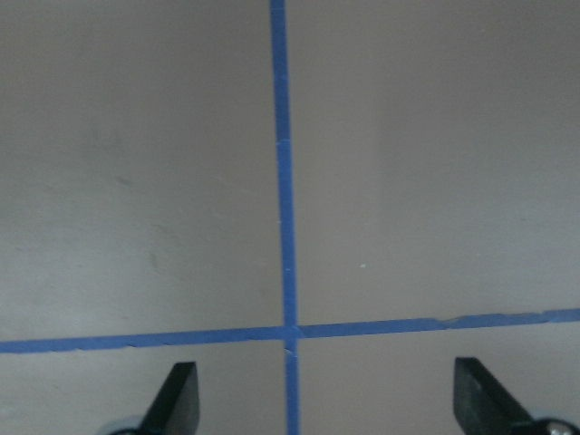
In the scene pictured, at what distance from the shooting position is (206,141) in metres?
0.28

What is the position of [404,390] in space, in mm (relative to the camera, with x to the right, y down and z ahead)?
(82, 133, 316)

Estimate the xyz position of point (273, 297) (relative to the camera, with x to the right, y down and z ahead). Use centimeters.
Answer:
(-1.6, 6.0, 30.1)

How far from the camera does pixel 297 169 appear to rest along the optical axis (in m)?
0.29

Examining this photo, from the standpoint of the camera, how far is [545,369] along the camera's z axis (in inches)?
12.59

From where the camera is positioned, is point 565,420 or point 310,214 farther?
point 565,420

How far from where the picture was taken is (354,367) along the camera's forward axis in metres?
0.31

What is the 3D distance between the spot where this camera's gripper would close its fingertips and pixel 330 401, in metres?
0.17

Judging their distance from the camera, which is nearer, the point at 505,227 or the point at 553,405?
the point at 505,227

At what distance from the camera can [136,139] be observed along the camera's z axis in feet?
0.92

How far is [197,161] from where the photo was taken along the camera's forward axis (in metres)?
0.28

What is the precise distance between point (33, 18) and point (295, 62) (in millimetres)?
171

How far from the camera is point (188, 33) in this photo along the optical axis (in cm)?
27.2

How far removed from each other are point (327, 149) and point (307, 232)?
0.06m

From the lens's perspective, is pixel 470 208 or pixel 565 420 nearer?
pixel 470 208

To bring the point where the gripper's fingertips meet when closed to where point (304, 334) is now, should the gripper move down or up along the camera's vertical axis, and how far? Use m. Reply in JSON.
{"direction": "down", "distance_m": 0.028}

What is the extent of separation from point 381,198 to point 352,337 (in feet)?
0.34

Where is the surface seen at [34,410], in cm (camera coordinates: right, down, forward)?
(-19.2, 14.4, 30.6)

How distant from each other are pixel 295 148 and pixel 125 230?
131 mm

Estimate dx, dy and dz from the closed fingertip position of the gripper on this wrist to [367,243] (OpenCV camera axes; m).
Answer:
(0.040, -0.040, 0.139)

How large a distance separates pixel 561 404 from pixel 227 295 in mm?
273

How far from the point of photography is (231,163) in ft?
0.94

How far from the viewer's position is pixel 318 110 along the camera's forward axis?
28.3cm

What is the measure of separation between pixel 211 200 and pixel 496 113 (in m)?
0.20

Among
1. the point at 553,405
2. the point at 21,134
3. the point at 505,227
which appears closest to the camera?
the point at 21,134

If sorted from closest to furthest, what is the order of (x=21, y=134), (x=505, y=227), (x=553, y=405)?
1. (x=21, y=134)
2. (x=505, y=227)
3. (x=553, y=405)

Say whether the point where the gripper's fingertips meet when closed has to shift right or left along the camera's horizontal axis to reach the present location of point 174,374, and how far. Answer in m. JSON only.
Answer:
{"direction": "left", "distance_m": 0.050}
